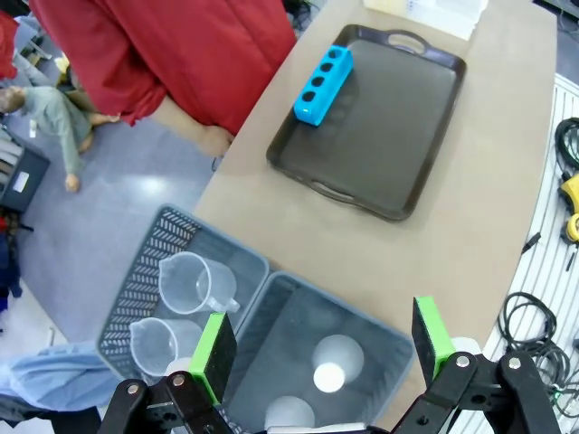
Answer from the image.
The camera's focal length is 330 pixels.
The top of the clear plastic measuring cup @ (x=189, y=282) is 12 centimetres above the work surface.
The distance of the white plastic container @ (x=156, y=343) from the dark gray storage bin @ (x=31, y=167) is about 248 centimetres.
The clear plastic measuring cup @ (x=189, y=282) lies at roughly 56 centimetres from the camera.
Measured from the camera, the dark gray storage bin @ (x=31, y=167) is 203 centimetres away.
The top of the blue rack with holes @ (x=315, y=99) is 6 centimetres above the work surface.
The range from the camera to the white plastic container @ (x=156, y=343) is 53 centimetres.
